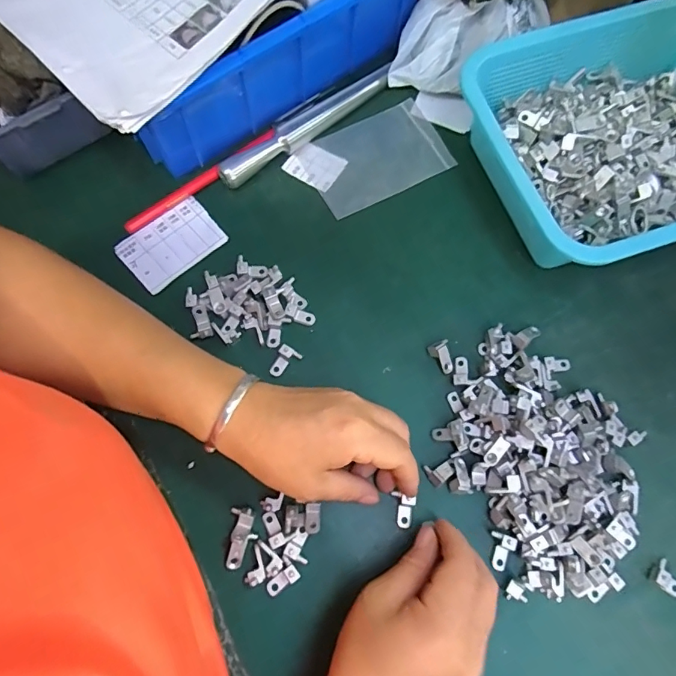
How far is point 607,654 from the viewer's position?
295 millimetres

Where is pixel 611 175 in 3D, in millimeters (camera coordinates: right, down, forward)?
(192, -115, 325)

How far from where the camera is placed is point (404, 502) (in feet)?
1.027

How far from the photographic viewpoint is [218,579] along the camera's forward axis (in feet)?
0.985

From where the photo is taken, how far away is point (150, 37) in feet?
1.069

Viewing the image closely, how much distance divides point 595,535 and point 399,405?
156 millimetres

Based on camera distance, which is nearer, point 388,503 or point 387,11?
point 388,503

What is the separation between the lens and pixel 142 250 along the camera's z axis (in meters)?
0.376

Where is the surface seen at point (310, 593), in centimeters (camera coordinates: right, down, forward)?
(-1.8, 17.0, 30.2)

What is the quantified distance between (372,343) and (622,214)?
20.5 centimetres

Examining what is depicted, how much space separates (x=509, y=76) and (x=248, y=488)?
377 millimetres

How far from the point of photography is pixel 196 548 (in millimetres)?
310

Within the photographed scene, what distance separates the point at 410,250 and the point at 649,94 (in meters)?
0.258

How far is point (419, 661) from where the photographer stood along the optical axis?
0.225 m

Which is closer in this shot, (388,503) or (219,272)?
(388,503)

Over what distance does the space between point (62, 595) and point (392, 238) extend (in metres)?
0.317

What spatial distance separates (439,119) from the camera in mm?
424

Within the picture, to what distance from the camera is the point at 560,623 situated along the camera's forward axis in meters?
0.302

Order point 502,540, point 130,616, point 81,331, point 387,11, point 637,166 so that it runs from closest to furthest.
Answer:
point 130,616, point 81,331, point 502,540, point 637,166, point 387,11

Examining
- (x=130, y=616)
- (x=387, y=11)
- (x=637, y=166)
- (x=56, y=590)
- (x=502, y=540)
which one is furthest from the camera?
(x=387, y=11)

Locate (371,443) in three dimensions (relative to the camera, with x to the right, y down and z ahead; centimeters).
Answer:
(1.9, 6.1, 26.6)

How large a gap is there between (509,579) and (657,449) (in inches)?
5.86

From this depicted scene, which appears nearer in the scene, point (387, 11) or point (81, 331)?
point (81, 331)
